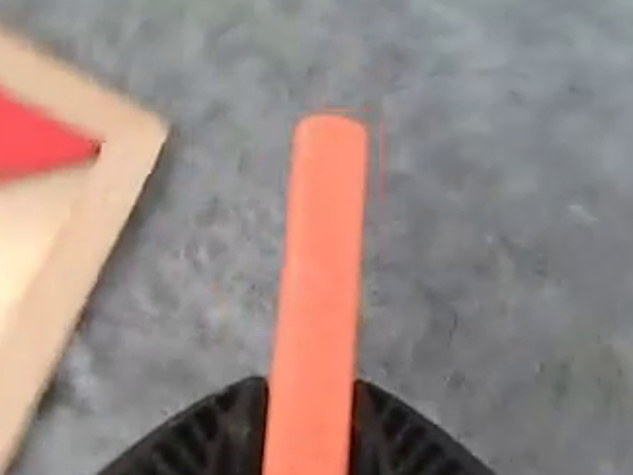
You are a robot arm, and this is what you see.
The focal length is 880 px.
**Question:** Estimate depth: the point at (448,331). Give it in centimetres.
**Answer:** 20.6

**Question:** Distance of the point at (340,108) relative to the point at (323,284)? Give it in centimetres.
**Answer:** 8.9

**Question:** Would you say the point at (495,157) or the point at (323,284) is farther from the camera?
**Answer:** point at (495,157)

